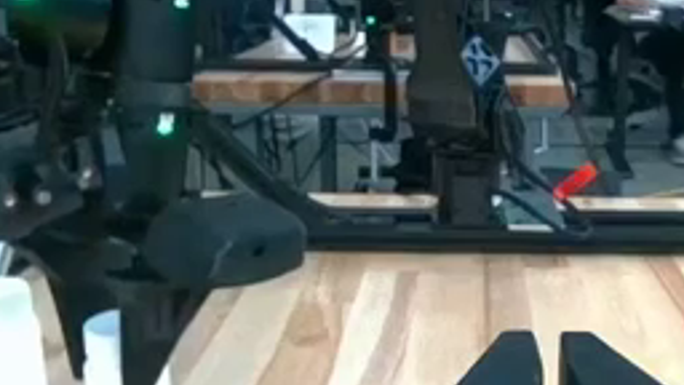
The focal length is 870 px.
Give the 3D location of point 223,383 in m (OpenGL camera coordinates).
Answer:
(-0.069, -0.116, -0.539)

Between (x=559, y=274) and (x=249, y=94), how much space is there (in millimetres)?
1169

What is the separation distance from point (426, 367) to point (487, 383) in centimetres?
47.2

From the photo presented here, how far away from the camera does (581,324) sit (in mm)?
595

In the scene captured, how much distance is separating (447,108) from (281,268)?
334 mm

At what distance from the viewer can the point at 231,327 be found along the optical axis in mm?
620

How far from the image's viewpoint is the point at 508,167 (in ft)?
2.485

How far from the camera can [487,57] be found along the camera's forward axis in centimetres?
70.2

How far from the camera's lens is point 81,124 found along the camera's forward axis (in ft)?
1.299

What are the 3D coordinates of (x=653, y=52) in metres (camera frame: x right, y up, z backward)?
(1.426, 0.645, -3.851)

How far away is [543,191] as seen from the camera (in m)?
0.770

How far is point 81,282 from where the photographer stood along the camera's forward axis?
451 mm

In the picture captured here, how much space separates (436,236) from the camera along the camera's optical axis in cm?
75.6

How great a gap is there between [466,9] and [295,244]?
1.089 feet

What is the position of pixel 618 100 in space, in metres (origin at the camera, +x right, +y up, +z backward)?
(1.220, 0.407, -3.723)

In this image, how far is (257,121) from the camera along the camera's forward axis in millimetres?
1791
